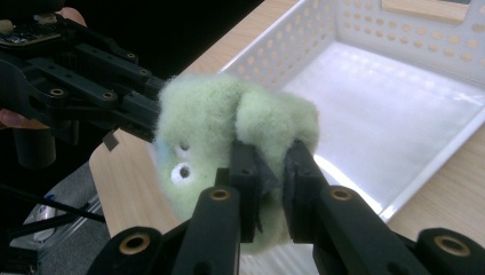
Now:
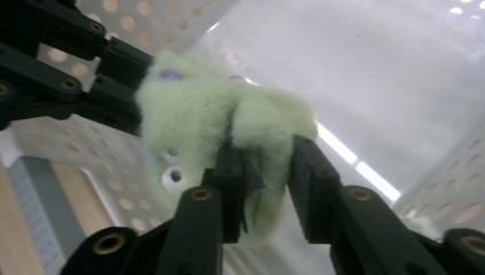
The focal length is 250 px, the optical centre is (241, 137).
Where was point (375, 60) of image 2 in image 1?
[375, 122]
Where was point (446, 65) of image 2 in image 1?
[422, 125]
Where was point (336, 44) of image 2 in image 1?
[349, 112]
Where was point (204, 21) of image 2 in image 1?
hidden
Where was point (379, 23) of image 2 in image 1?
[377, 99]
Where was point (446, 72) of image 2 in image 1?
[422, 130]
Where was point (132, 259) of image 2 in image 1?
on the gripper
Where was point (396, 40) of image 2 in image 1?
[389, 110]
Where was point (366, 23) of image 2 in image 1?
[369, 99]
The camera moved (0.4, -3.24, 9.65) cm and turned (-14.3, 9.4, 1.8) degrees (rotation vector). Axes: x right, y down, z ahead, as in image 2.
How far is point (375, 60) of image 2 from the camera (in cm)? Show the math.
Match in image 1: (375, 122)
Lens distortion: small
Without the rotation = (375, 122) rotated by (14.3, -9.4, -1.8) degrees = (329, 57)
Parallax in x = 329 - 375 = -46 px
Pixels from centre = 329 - 241 = 88 px
Depth = (focal length * move right - pixels from centre * move ahead) / parallax = (250 * 0.4 - 88 * 9.65) / (-46) = (100 - 849.2) / (-46) = -749.2 / (-46) = 16.3 cm
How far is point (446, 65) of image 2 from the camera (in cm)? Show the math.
Match in image 1: (422, 125)
Lens distortion: small
Without the rotation = (422, 125) rotated by (14.3, -9.4, -1.8) degrees = (370, 60)
Parallax in x = 370 - 446 = -76 px
Pixels from centre = 370 - 241 = 129 px
Depth = (focal length * move right - pixels from centre * move ahead) / parallax = (250 * 0.4 - 129 * 9.65) / (-76) = (100 - 1244.85) / (-76) = -1144.85 / (-76) = 15.1 cm
